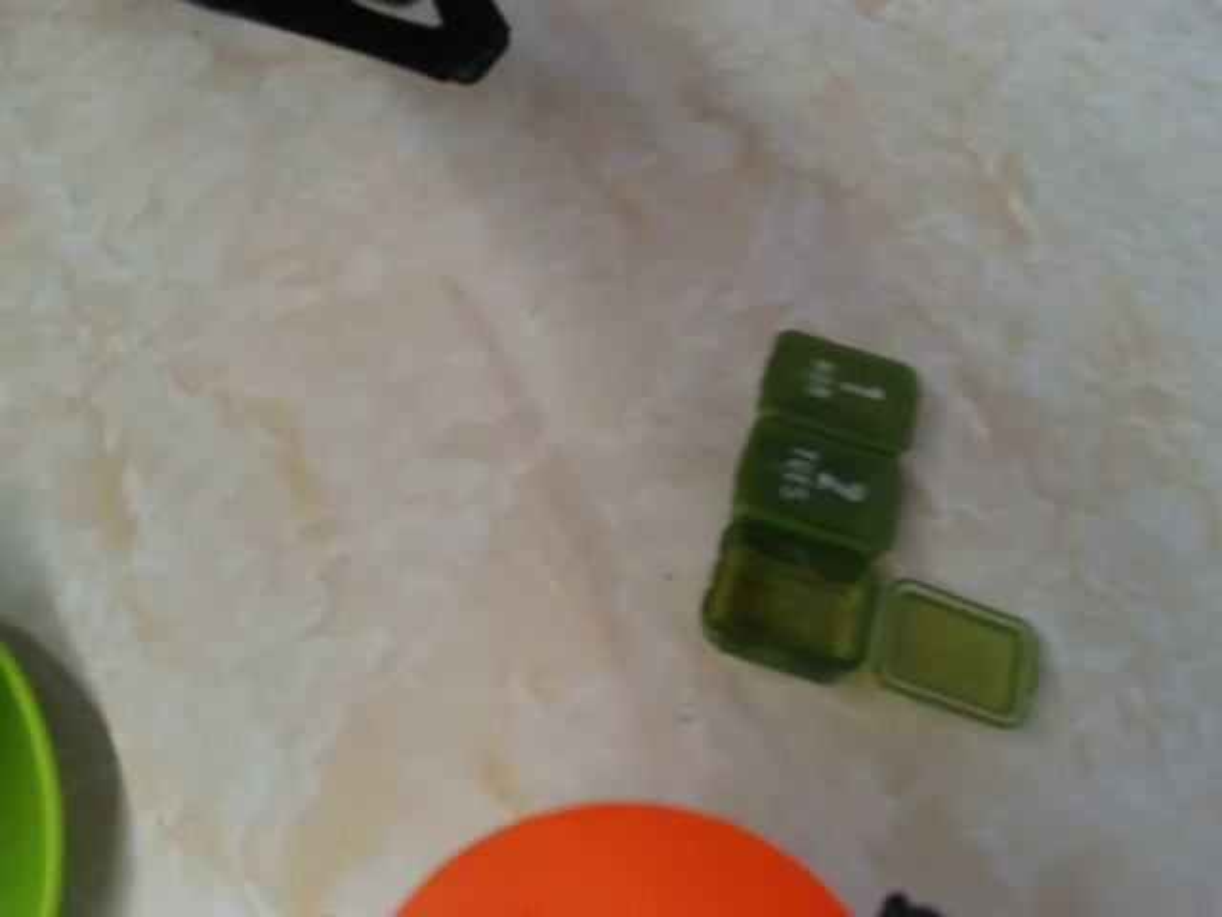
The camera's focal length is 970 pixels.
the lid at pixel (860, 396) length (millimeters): 41
